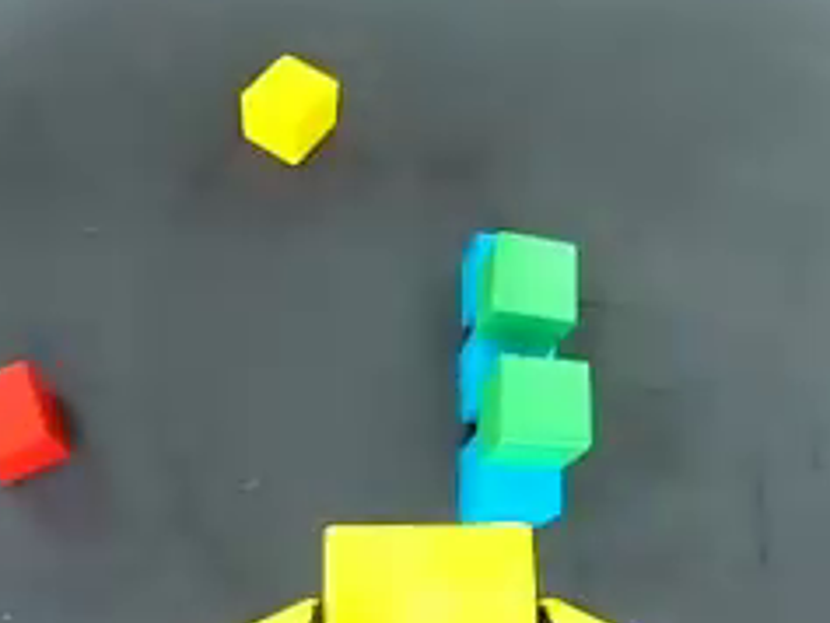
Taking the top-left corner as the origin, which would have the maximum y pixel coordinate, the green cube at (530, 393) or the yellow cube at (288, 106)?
the green cube
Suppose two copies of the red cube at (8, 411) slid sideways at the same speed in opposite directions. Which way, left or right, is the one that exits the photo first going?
left
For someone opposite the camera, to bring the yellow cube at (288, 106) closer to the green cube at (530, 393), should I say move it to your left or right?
left
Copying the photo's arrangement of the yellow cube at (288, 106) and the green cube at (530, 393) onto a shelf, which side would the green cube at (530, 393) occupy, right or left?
right
